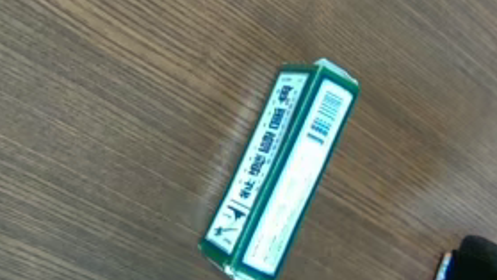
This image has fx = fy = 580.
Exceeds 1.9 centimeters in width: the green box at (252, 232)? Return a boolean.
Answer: True
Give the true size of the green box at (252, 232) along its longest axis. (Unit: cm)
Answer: About 9.7 centimeters.
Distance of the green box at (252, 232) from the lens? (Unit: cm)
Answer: About 23.6 centimeters.
